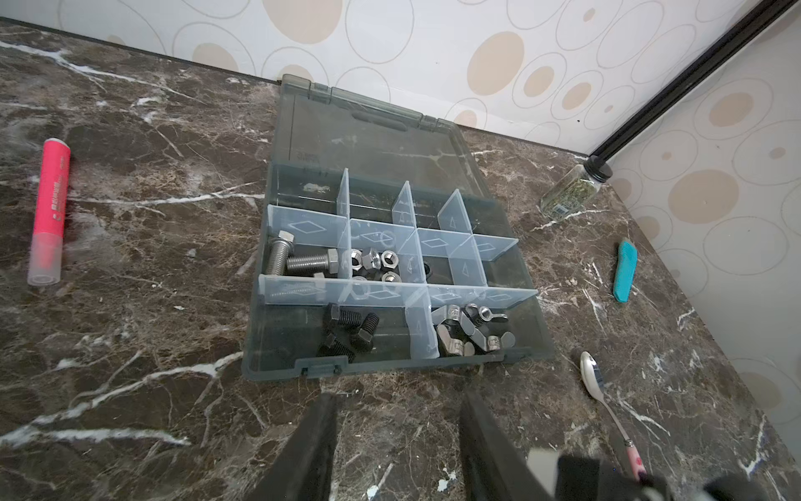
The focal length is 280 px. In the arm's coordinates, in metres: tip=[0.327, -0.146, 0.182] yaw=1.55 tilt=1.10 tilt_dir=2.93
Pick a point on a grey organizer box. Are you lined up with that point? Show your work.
Grey organizer box: pixel (343, 211)
Where the gripper would land if it went straight down: (317, 438)
Gap right in the image ≈ -0.008 m, ignoring height (the point only appears right of the landing spot because of the viewpoint)
Gap up in the image ≈ 0.189 m
Image right, in the arm's axes = (cos(yaw), sin(yaw)) = (cos(1.55), sin(1.55)) = (0.021, 1.000)
Image up, in the arm's axes = (-sin(yaw), cos(yaw)) = (-1.000, 0.021)
Move = gap right × image right + gap up × image up = -0.008 × (0.021, 1.000) + 0.189 × (-1.000, 0.021) = (-0.189, -0.004) m
Goal = tip + move = (0.327, -0.146) + (-0.189, -0.004) = (0.138, -0.150) m
Length of the move = √((-0.189)² + (-0.004)²) = 0.189 m
Lined up (within 0.02 m)? 0.189 ≥ 0.02, so no
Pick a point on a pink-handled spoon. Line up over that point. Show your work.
Pink-handled spoon: pixel (590, 373)
Where the gripper would land if it went straight down: (317, 438)
Gap right in the image ≈ 0.321 m
Gap up in the image ≈ 0.066 m
Image right, in the arm's axes = (cos(yaw), sin(yaw)) = (cos(1.55), sin(1.55)) = (0.021, 1.000)
Image up, in the arm's axes = (-sin(yaw), cos(yaw)) = (-1.000, 0.021)
Move = gap right × image right + gap up × image up = 0.321 × (0.021, 1.000) + 0.066 × (-1.000, 0.021) = (-0.059, 0.322) m
Goal = tip + move = (0.327, -0.146) + (-0.059, 0.322) = (0.268, 0.176) m
Length of the move = √((-0.059)² + 0.322²) = 0.327 m
Already lined up (within 0.02 m)? 0.327 ≥ 0.02, so no
